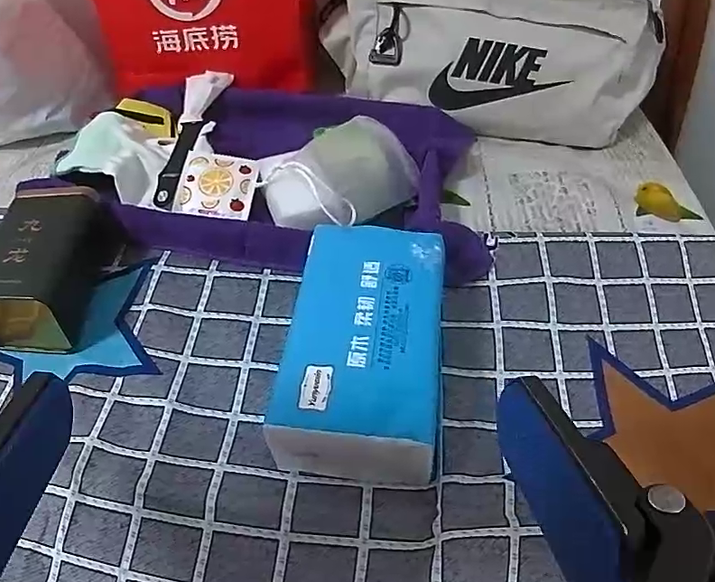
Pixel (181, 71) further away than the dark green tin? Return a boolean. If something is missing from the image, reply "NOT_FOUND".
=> true
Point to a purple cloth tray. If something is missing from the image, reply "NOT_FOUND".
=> (238, 239)
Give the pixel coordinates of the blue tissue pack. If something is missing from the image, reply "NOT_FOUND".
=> (365, 348)
